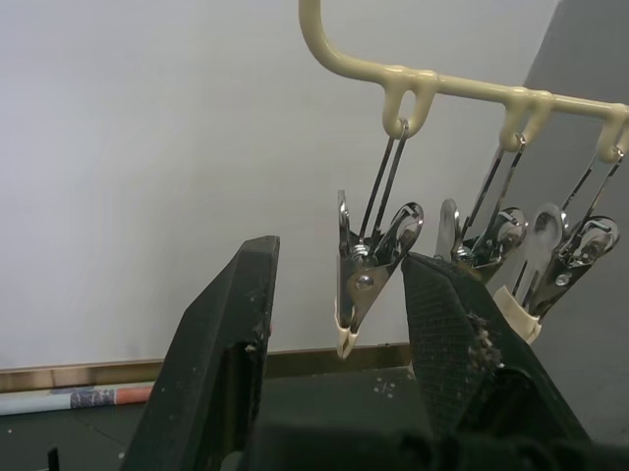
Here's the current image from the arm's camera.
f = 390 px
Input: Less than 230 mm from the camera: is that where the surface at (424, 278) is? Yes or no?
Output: Yes.
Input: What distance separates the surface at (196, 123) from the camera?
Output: ~571 mm.
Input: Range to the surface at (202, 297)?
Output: ~73 mm.
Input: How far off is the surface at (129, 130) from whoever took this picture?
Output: ~554 mm.
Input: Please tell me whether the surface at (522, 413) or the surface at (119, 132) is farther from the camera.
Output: The surface at (119, 132).
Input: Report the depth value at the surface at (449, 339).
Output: ~74 mm.
